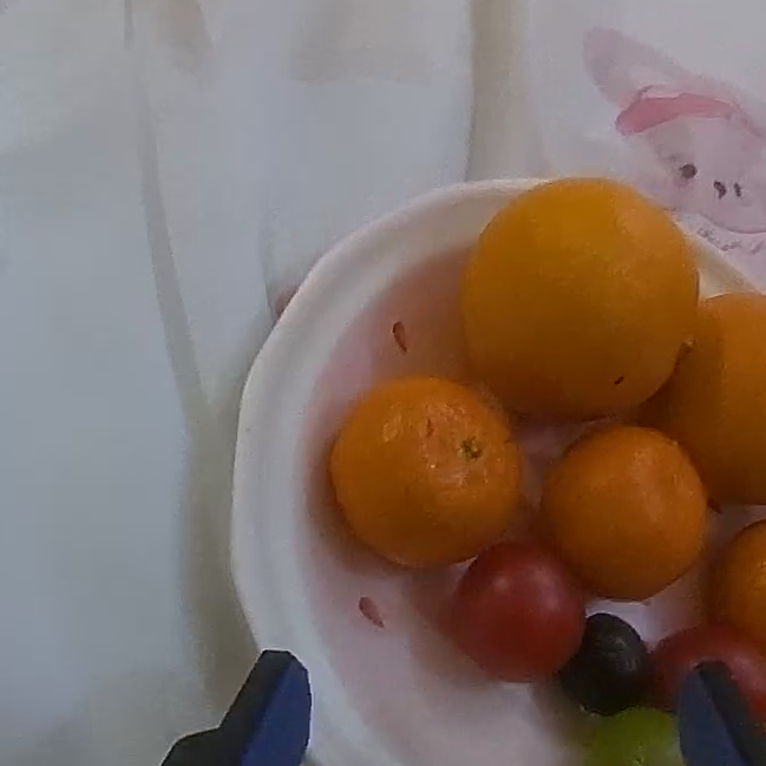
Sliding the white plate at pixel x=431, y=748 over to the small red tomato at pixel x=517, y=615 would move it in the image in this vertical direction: up.
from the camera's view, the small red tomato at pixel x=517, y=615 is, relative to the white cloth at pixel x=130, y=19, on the right.
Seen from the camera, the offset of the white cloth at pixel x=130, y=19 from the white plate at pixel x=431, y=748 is 9.4 cm to the left, 19.9 cm up and 0.5 cm forward.
